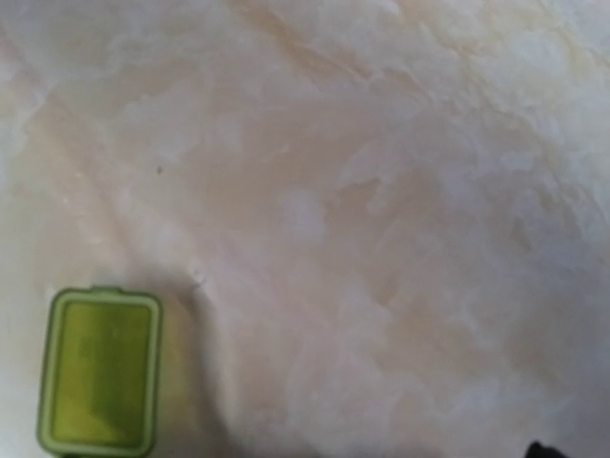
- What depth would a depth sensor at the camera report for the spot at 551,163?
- 16.5 cm
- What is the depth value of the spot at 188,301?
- 13.4 cm
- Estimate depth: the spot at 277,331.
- 13.5 cm
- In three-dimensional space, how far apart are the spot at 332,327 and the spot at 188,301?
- 4.1 cm
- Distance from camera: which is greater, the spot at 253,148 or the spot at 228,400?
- the spot at 253,148
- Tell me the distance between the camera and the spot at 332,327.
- 13.7 cm
